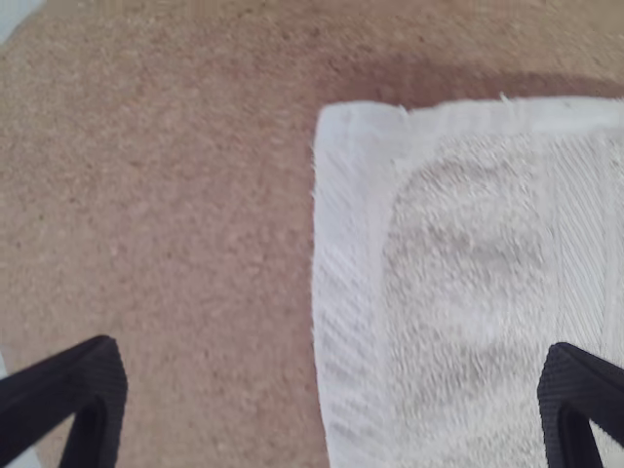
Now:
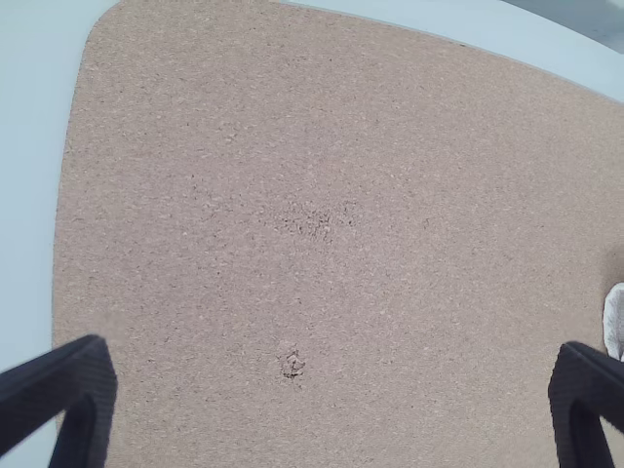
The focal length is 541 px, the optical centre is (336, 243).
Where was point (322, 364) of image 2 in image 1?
out of view
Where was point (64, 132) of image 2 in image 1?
out of view
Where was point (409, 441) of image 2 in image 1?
out of view
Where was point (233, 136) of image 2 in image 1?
[260, 259]
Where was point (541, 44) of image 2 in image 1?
out of view
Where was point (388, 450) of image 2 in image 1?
out of view
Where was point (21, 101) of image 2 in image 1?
out of view
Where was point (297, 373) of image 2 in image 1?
out of view
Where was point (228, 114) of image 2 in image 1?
[240, 216]
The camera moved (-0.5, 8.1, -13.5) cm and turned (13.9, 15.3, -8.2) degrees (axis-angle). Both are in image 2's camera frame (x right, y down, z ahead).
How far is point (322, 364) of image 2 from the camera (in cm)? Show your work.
Same point in image 1: out of view, so can't triangulate
Depth by eye ≈ 26.1 cm
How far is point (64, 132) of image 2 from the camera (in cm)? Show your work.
Same point in image 1: out of view, so can't triangulate
Depth by eye ≈ 22.3 cm
